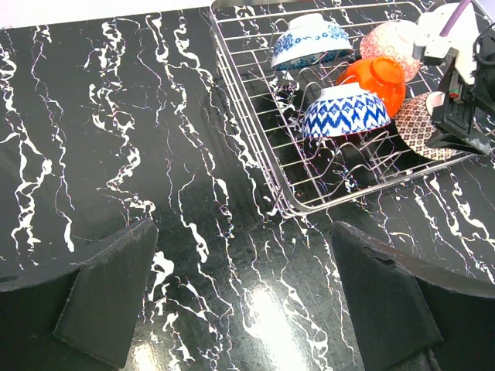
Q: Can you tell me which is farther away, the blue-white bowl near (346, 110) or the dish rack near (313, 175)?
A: The dish rack.
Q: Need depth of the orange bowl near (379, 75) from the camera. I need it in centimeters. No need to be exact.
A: 44 centimeters.
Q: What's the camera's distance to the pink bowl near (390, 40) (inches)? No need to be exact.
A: 20 inches.
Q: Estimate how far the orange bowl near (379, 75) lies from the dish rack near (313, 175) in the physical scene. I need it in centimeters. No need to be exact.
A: 17 centimeters.
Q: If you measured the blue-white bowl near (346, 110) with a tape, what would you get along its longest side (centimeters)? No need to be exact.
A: 10 centimeters.
